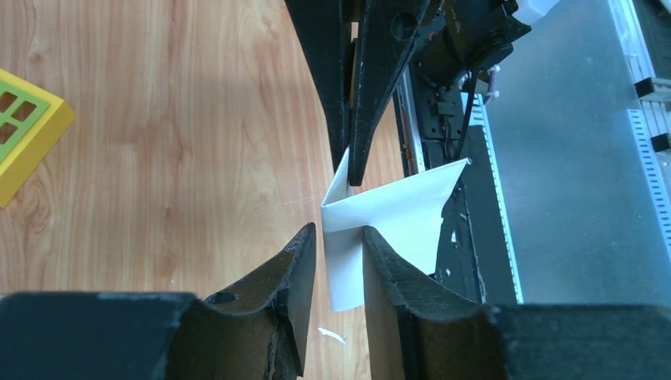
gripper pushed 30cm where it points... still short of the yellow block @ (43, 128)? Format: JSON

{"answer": false}

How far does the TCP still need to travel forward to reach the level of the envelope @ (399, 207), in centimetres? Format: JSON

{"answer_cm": 0.7}

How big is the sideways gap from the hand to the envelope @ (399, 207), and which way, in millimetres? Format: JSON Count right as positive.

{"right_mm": 26}

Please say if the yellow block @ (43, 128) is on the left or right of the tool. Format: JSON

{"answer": "left"}

